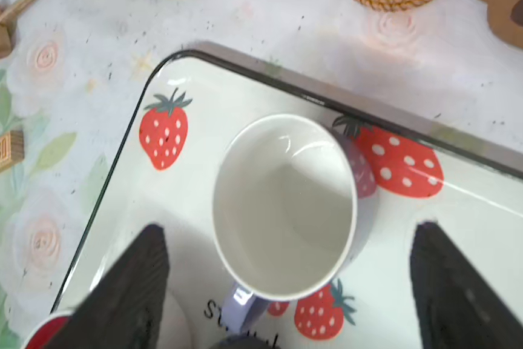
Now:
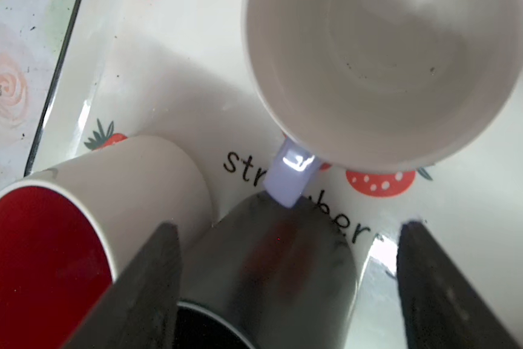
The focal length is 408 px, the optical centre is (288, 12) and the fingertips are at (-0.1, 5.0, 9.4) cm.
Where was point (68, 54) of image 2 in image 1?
[97, 216]
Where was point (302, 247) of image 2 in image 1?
out of view
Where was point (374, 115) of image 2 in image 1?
[298, 265]
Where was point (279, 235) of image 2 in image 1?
out of view
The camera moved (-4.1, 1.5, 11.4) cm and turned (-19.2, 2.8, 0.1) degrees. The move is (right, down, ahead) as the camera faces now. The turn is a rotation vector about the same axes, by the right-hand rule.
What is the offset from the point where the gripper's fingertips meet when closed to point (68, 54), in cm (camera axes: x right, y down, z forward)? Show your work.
In image 1: (97, 216)
Lens distortion: small, but non-square pixels can throw off triangulation
Estimated depth ≈ 25.7 cm
Right of the camera ≈ -13.8 cm
Down from the camera ≈ 2.4 cm
From the fingertips = (right, down, depth) - fingertips = (-13.8, 2.4, 25.7) - (-0.1, 5.0, 9.4) = (-13.7, -2.6, 16.3) cm
Is that point where the fingertips would close? no
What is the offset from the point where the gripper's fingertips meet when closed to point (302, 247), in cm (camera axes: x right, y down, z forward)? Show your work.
In image 1: out of view, so can't triangulate
Estimated depth ≈ 18.3 cm
Right of the camera ≈ 0.6 cm
Down from the camera ≈ 9.8 cm
From the fingertips = (right, down, depth) - fingertips = (0.6, 9.8, 18.3) - (-0.1, 5.0, 9.4) = (0.7, 4.8, 8.9) cm
Is that point where the fingertips would close? no
